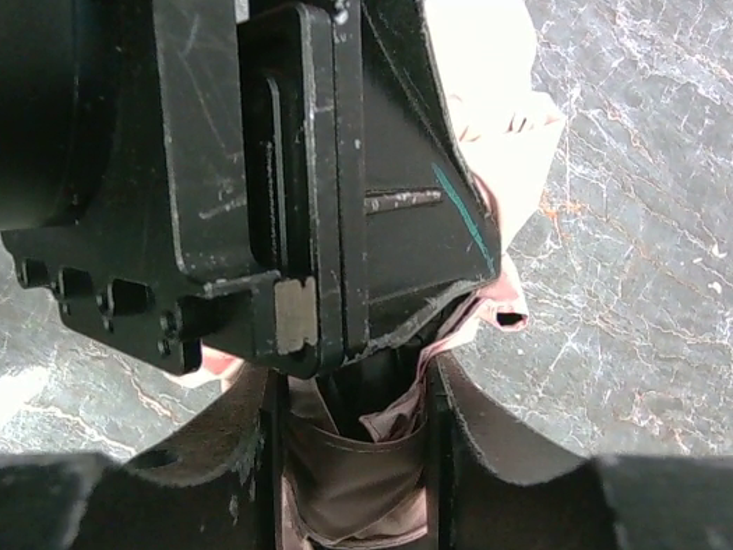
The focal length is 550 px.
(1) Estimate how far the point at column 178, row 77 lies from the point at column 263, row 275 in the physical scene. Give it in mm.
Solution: 24 mm
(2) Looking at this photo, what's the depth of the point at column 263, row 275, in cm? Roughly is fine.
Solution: About 7 cm from the camera.
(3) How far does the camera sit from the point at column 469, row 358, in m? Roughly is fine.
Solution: Roughly 0.31 m.
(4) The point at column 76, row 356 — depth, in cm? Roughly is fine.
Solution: That's 26 cm.
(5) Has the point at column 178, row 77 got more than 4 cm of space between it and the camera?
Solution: yes
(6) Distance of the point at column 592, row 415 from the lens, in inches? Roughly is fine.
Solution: I'd estimate 13 in.
